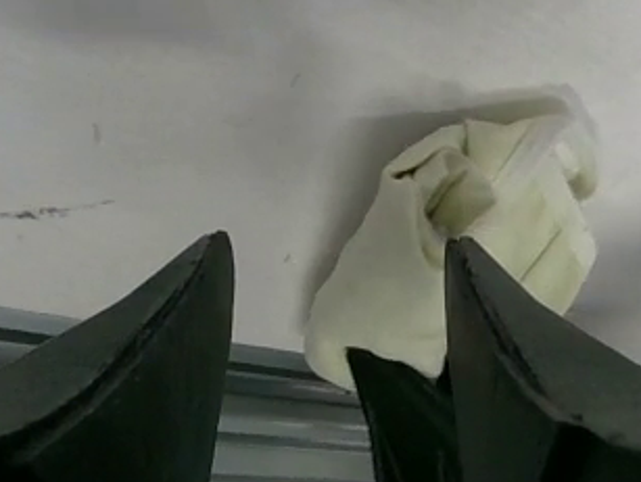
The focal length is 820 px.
depth from camera for the spot at pixel [111, 478]
Options: 13.7 inches | 8.5 inches | 3.3 inches | 5.3 inches
3.3 inches
What's the camera depth reading for the spot at pixel [504, 101]?
Options: 4.0 inches | 8.5 inches
8.5 inches
Tell me the distance from the viewpoint to the spot at pixel [518, 341].
Options: 3.7 inches | 2.2 inches
3.7 inches
